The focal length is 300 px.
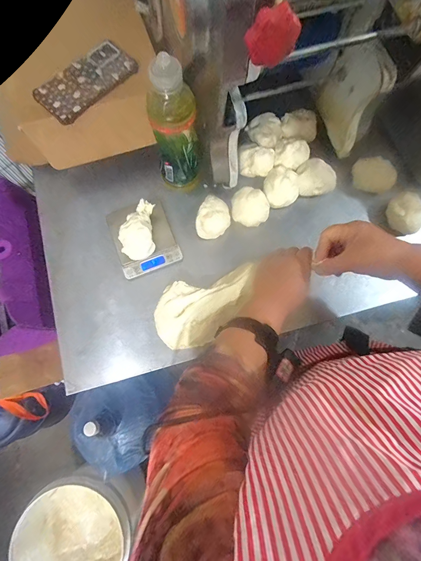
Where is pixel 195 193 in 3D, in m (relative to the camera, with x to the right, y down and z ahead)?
(-0.028, -0.165, 0.560)

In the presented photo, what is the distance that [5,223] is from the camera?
549 mm

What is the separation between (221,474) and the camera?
0.710ft

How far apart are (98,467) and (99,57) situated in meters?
0.94

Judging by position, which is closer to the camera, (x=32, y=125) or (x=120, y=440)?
(x=32, y=125)

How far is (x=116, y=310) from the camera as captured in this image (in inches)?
20.00

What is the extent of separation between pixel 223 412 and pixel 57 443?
1.30 metres

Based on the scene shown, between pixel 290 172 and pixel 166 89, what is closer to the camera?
pixel 166 89

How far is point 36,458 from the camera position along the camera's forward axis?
122.3 centimetres

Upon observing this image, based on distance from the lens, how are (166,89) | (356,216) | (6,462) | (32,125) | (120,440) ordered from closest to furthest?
1. (166,89)
2. (32,125)
3. (356,216)
4. (120,440)
5. (6,462)

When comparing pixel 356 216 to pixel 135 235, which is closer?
pixel 135 235

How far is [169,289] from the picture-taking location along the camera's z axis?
48.2 centimetres

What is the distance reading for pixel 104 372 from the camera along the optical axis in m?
0.48

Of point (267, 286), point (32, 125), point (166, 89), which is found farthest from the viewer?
point (32, 125)

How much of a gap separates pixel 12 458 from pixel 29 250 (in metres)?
1.09

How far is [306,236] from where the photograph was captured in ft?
1.79

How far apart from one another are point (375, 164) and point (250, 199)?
24.3cm

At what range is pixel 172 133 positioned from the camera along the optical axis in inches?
16.32

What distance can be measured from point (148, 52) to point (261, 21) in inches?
14.60

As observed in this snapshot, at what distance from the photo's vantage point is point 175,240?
52.7 centimetres

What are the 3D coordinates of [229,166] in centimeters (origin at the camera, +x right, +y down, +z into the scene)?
(3.1, -18.9, 49.3)

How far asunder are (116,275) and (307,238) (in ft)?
1.15

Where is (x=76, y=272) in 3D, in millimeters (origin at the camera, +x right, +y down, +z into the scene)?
(-232, -14, 515)
